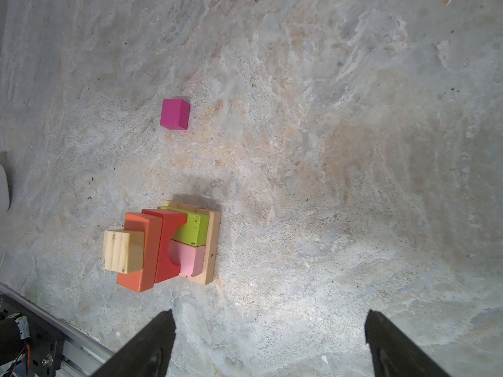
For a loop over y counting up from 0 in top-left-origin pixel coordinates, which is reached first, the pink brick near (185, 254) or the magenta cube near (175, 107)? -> the magenta cube
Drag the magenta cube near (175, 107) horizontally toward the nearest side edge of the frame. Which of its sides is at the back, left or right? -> right
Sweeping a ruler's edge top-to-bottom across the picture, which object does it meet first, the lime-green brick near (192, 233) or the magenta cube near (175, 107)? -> the magenta cube
